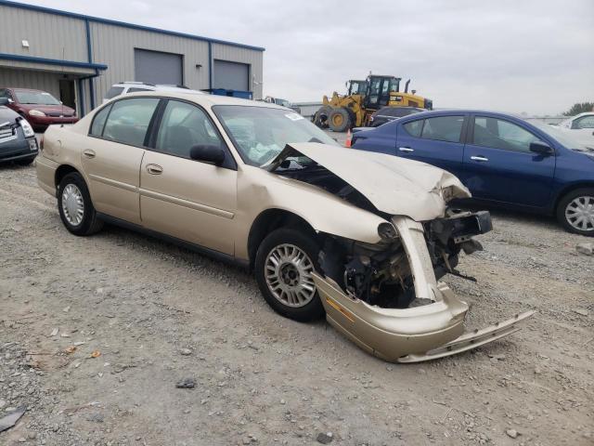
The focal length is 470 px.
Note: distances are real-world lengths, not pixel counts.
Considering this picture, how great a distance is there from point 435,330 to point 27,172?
27.4 feet

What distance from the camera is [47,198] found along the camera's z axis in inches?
259

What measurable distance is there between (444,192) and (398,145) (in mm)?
3734

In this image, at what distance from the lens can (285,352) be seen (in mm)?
3010

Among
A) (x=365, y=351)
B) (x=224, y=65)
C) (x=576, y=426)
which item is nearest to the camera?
(x=576, y=426)

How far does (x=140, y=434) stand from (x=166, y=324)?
109 centimetres

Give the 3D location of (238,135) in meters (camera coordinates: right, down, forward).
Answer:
(-0.48, -0.73, 3.89)

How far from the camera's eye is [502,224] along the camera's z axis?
6453 mm

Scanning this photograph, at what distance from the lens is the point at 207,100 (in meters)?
4.10

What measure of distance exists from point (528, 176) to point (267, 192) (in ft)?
14.1

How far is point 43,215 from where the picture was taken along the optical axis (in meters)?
5.69

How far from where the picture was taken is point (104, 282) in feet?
12.7

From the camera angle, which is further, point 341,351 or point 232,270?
point 232,270

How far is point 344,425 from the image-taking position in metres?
2.37

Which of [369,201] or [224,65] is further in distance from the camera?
[224,65]

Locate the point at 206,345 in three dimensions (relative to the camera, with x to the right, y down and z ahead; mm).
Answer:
(-586, 791, 3047)

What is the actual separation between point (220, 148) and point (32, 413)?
7.03 ft

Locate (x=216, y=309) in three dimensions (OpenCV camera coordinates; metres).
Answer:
(-0.60, 0.65, 3.54)

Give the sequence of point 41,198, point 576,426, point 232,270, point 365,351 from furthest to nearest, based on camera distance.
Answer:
1. point 41,198
2. point 232,270
3. point 365,351
4. point 576,426

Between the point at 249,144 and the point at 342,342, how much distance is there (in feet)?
5.79

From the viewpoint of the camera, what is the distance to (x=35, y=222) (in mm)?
5375

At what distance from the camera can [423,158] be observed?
6984 millimetres

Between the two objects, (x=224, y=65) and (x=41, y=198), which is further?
(x=224, y=65)
